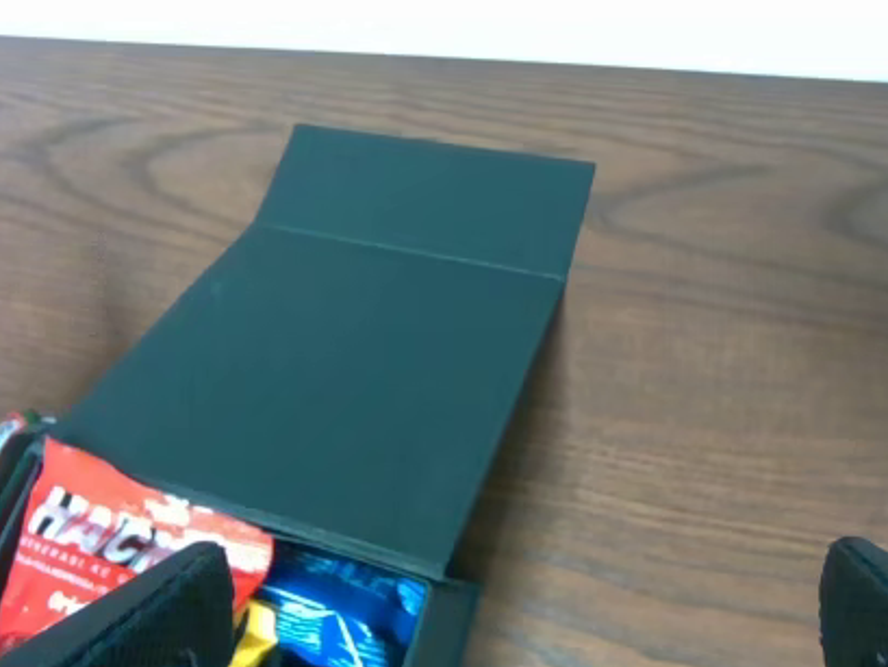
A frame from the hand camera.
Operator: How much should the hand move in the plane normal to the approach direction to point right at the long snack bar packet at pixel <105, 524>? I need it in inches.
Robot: left: 7.1, down: 5.1
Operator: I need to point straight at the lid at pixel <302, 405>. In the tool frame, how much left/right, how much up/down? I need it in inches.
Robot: left: 4.0, down: 3.7
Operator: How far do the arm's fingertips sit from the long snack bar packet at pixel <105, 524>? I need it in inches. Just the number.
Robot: 11.0
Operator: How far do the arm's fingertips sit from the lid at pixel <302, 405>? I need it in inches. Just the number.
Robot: 10.0
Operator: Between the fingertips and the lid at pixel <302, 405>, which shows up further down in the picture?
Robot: the fingertips
